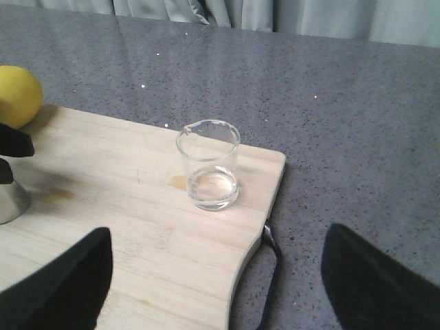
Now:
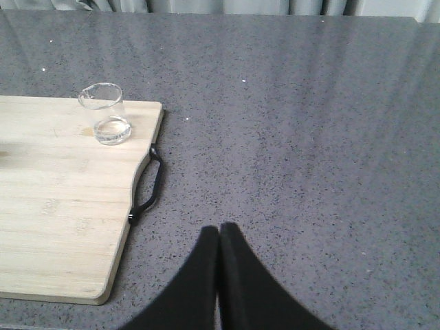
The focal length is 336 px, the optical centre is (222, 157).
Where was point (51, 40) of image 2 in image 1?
[158, 54]
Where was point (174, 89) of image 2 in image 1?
[301, 133]
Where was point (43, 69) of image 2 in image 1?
[143, 86]
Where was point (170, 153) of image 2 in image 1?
[292, 239]
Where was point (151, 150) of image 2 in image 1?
[266, 231]
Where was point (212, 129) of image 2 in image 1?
[359, 209]
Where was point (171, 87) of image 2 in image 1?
[297, 131]
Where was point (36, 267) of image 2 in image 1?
out of view
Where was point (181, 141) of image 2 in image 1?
[309, 220]
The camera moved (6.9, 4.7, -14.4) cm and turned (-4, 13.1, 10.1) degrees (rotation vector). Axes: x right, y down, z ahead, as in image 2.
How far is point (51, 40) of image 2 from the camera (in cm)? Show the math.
In image 1: (158, 54)
Lens distortion: small
Without the rotation = (158, 54) rotated by (4, -13.1, -10.1) degrees = (49, 40)
Shift in x = 49 − 51 = -2 px, too small to triangulate
Estimated depth ≈ 63.5 cm
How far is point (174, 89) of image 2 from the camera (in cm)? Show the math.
In image 1: (301, 133)
Lens distortion: small
Without the rotation = (301, 133) rotated by (4, -13.1, -10.1) degrees = (216, 104)
Shift in x = 216 − 174 = 42 px
Pixels from centre = 216 − 222 = -6 px
Depth = (focal length × move right − pixels from centre × move ahead) ÷ shift = (336 × 6.9 − (-6) × (-14.4)) ÷ 42 = (2318.4 − 86.4) ÷ 42 = 2232 ÷ 42 = 53.1 cm
